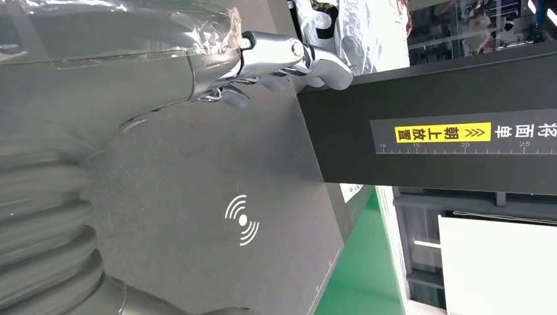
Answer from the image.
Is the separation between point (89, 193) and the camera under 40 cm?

yes

